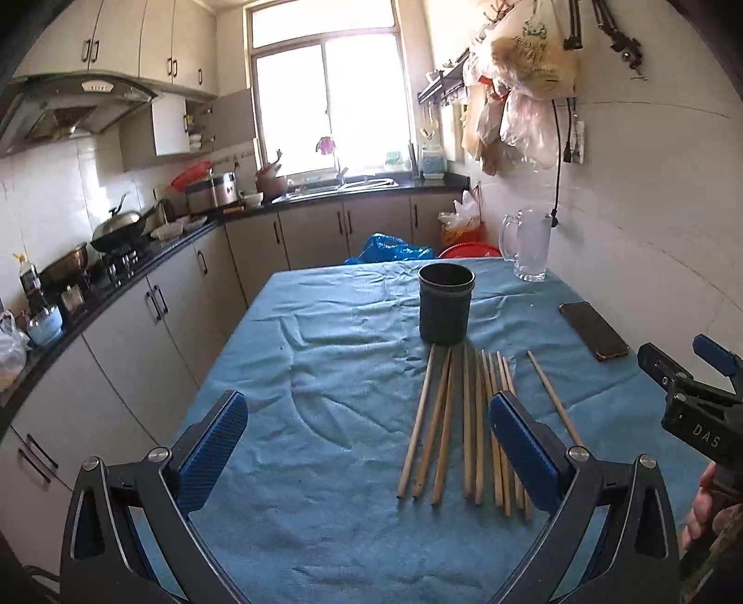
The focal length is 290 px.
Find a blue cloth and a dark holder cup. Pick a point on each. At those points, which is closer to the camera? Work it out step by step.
Blue cloth: pixel (303, 519), depth ≈ 20.7 cm
Dark holder cup: pixel (437, 288), depth ≈ 37.1 cm
Depths: 20.7 < 37.1
Answer: blue cloth
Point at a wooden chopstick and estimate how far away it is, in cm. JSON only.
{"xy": [419, 485], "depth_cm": 23.2}
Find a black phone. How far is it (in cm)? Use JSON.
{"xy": [602, 340], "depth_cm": 35.8}
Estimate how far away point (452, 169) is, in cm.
163.4
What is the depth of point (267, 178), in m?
1.68
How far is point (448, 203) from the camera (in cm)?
148.0
